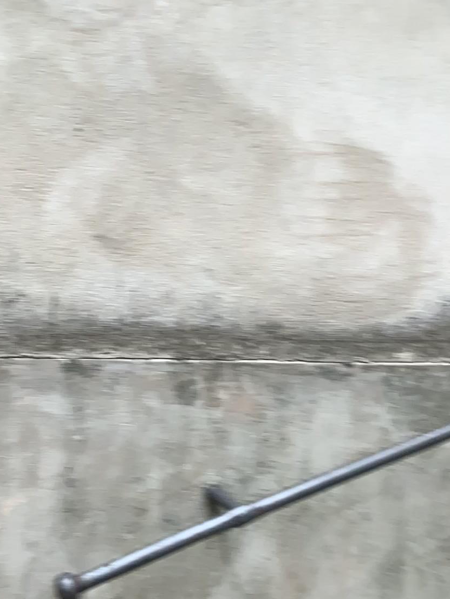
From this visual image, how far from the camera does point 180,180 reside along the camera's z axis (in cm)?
163

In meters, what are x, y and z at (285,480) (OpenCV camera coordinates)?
(0.12, 0.35, 1.65)

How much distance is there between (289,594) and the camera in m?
1.65

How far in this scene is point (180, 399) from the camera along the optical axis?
1576 millimetres

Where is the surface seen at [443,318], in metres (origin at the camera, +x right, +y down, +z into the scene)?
(0.46, 0.04, 1.81)

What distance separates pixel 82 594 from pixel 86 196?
71 centimetres

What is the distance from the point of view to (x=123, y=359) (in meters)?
1.54

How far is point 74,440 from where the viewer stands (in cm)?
150

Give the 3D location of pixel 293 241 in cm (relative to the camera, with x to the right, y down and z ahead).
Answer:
(14, -11, 171)

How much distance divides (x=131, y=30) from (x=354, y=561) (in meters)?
1.11

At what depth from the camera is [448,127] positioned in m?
1.85

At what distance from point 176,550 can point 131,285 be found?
1.62 ft

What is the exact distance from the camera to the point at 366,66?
5.84ft

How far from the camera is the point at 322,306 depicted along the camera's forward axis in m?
1.72

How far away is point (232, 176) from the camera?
167 centimetres
